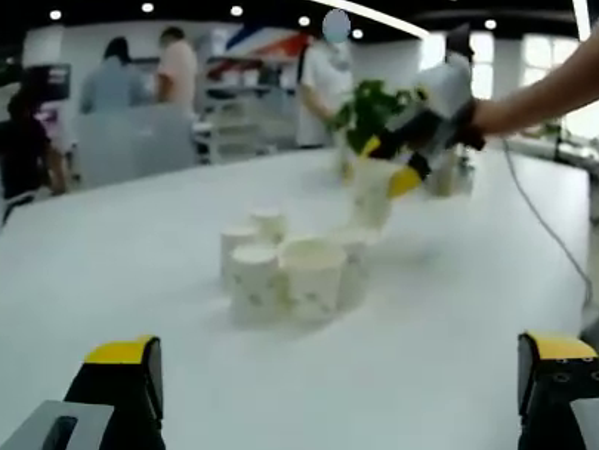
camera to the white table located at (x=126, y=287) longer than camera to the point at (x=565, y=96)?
Yes
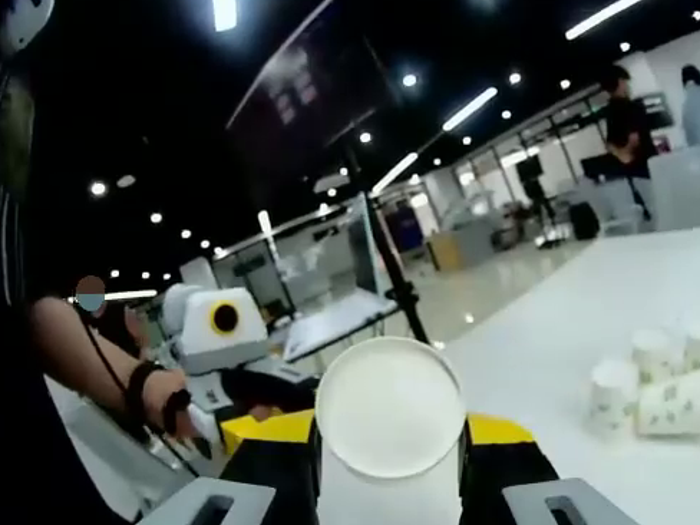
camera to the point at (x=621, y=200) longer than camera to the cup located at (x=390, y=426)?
Yes
